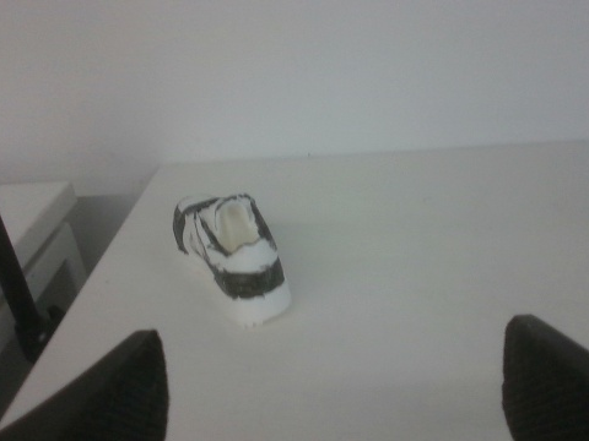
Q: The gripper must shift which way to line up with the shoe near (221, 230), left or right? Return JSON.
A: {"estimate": "left"}
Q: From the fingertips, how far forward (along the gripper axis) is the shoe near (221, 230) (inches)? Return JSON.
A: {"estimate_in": 10.1}
